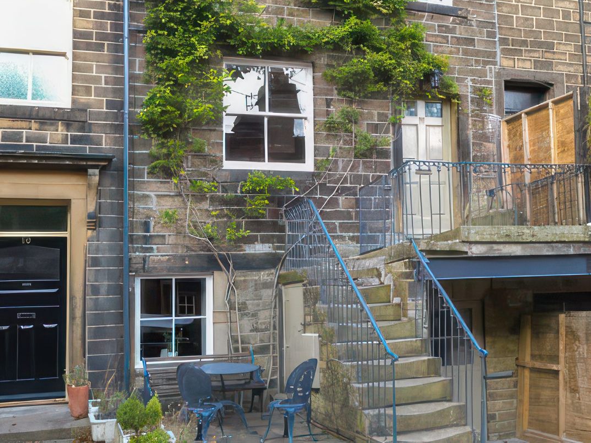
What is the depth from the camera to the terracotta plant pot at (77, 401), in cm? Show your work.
Edge pixels: (77, 386), (78, 419)
Real size across the view ≈ 36.8 cm
Apparent size = √((78 − 77)² + (419 − 386)²) = 33 px
Focal length ≈ 840 px
Distance = focal length × real size / apparent size = 840 × 36.8 / 33 = 936.7 cm
